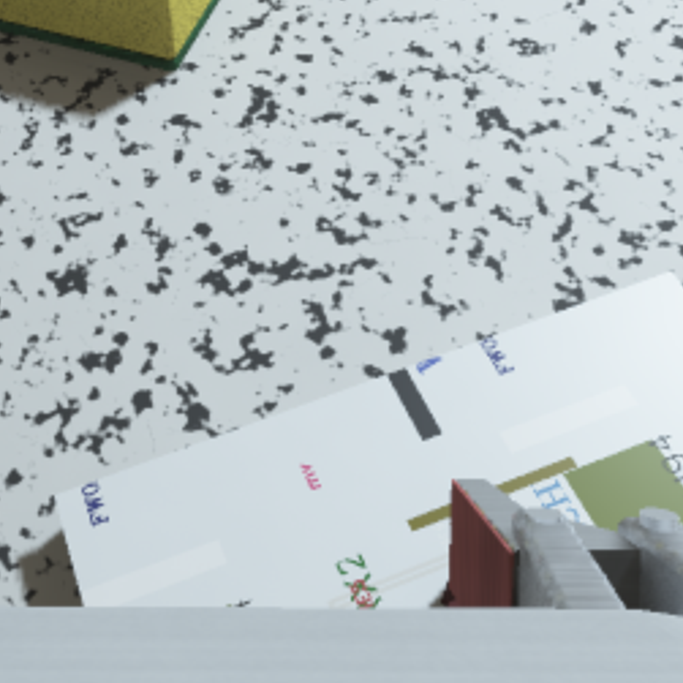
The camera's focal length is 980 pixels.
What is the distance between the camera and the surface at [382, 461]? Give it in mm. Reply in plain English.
Roughly 278mm from the viewpoint.
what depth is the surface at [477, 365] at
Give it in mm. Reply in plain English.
Its depth is about 294mm.
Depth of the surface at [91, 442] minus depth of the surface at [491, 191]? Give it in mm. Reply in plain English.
Around -56mm, I think.
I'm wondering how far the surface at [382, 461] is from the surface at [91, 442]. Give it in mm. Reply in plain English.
~87mm
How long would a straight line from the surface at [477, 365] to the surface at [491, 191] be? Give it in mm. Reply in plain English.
approx 82mm
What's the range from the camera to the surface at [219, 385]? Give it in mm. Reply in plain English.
Its depth is about 305mm.
